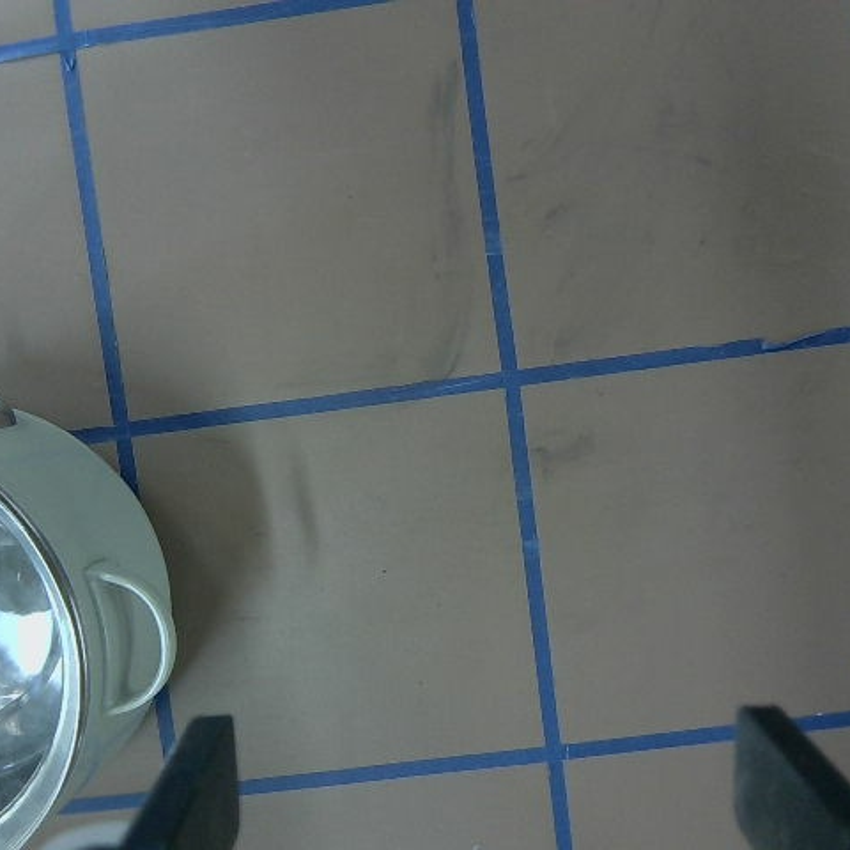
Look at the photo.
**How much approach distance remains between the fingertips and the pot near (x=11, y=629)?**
26.2cm from the fingertips.

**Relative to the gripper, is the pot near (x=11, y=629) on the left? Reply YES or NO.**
YES

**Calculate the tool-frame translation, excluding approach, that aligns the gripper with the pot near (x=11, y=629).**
It's 22.6cm to the left and 7.3cm down in the gripper's frame.

